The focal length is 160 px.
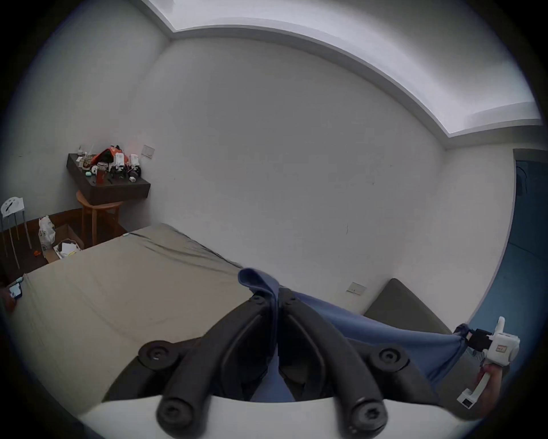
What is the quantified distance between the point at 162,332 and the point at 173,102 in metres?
1.659

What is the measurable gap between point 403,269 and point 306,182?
1187mm

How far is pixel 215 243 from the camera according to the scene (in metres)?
1.200

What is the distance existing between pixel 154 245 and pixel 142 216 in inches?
23.76

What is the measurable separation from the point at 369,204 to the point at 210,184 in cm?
117.8

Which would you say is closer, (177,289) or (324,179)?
(177,289)

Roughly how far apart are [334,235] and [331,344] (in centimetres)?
115.0

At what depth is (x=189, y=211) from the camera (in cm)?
117.0

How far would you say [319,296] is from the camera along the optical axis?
48.12 inches

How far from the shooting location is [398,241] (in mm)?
1086

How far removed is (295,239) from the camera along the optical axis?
1.148 meters

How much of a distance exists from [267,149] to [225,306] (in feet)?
3.343

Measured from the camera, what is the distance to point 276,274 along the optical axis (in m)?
1.209

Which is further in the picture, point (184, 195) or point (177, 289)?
point (184, 195)

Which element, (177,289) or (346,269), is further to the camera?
(346,269)

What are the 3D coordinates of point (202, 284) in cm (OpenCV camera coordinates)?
(-42.1, 37.8, 84.9)

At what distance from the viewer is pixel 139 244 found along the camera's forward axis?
2.626ft

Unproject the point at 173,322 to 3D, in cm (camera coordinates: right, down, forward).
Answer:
(-43.7, 44.6, 52.4)

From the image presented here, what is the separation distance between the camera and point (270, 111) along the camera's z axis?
993 mm

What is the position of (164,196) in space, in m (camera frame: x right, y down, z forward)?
(-0.926, -0.198, 1.167)

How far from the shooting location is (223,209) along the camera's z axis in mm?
1146
